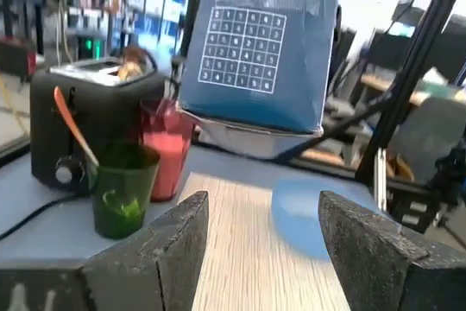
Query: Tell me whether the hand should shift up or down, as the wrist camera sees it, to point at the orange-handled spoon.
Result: Up.
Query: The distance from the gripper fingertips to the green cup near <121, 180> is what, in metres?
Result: 0.256 m.
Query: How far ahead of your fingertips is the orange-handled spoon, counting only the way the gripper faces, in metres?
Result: 0.203 m.
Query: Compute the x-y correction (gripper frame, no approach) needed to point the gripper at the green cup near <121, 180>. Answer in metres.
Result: Left 0.147 m, down 0.077 m.
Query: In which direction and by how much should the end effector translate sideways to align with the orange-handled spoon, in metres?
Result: Left 0.204 m.
